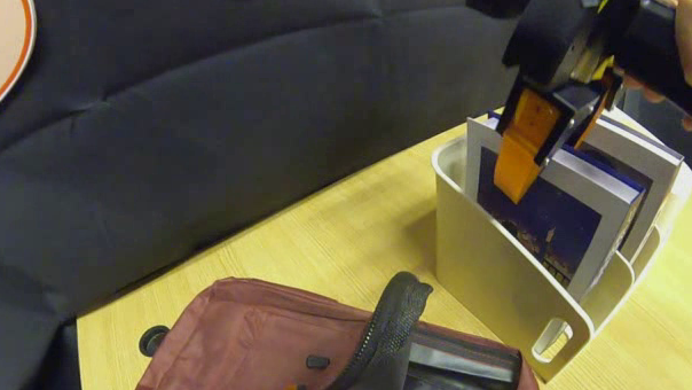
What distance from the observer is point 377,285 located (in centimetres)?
45.8

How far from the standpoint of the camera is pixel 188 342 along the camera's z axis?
1.054 ft

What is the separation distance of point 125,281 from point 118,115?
29.3 centimetres

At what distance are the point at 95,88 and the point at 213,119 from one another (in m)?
0.140

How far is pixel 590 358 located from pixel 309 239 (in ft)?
1.412

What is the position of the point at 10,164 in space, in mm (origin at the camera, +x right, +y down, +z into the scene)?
(-352, -56, 270)

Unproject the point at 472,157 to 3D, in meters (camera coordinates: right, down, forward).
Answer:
(0.127, -0.045, 0.351)

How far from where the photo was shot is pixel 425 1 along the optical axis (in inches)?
16.48

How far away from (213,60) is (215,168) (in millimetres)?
156

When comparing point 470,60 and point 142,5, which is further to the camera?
point 470,60

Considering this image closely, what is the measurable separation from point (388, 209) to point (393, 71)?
23.3 centimetres

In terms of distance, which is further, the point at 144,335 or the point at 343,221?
the point at 343,221

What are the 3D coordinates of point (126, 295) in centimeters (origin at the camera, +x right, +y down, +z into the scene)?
(-34.1, 16.9, 47.5)

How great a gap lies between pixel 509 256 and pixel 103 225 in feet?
1.497

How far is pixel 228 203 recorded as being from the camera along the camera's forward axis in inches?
18.94

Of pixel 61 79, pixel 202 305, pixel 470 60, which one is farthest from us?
pixel 470 60

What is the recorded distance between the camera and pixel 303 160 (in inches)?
19.93

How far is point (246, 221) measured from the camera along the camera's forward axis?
529 millimetres

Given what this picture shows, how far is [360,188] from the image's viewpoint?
0.604 m

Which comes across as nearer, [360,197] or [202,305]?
[202,305]

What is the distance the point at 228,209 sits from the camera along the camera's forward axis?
0.487m

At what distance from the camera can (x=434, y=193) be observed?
0.578 meters

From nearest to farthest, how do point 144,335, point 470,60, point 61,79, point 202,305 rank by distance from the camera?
point 61,79
point 202,305
point 144,335
point 470,60
